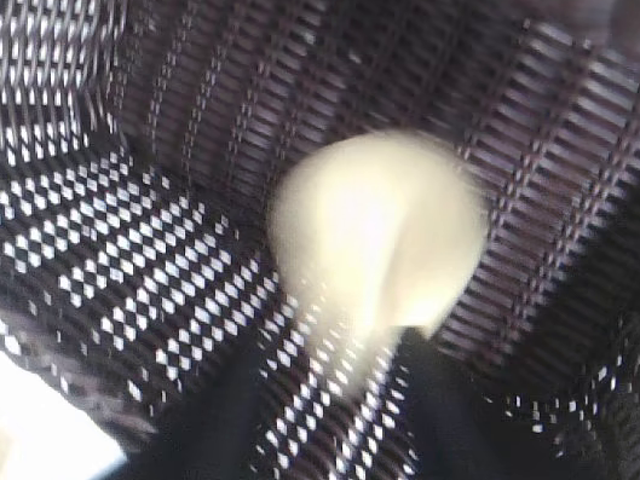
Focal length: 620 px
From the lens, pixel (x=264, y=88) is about 9.8 in away.
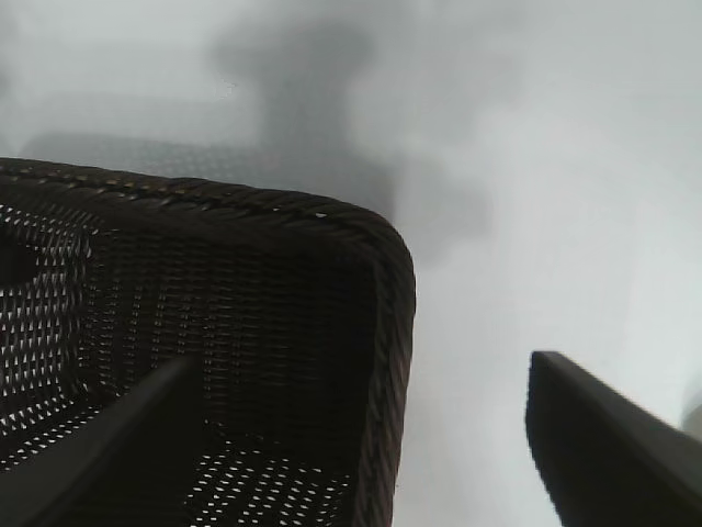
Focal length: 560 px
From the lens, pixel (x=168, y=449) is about 4.0 in away.
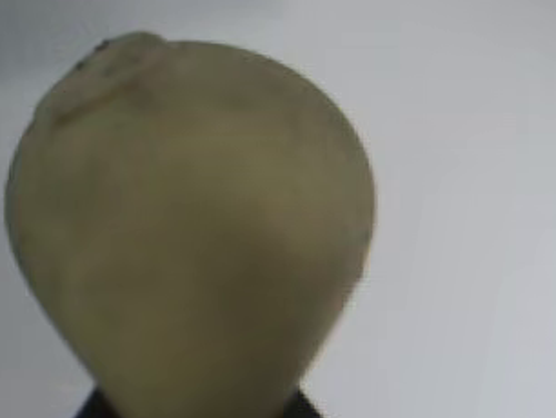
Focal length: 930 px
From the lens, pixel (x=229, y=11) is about 11.7 in away.
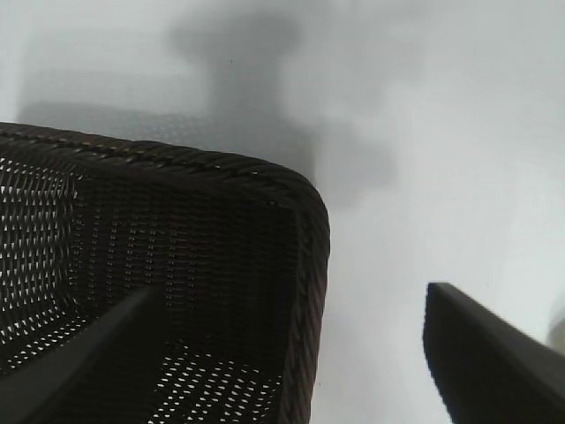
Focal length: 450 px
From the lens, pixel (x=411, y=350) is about 12.2 in away.
